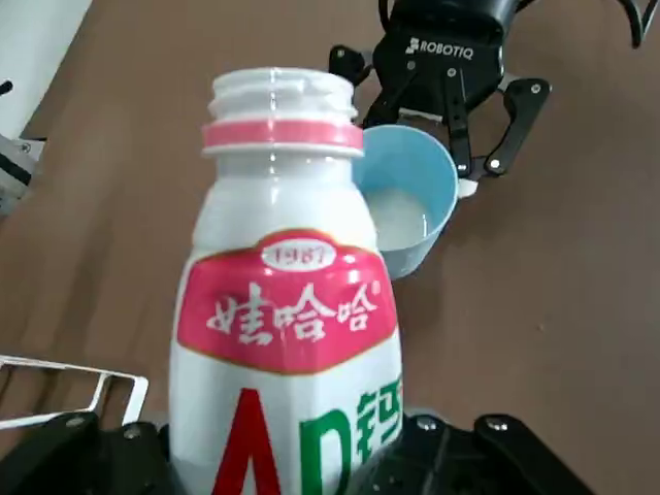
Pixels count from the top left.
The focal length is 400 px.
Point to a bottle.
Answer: [286, 340]
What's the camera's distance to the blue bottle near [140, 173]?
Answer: no blue bottle in this image
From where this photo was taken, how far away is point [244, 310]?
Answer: about 3.2in
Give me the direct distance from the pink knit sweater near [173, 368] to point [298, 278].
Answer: no pink knit sweater visible
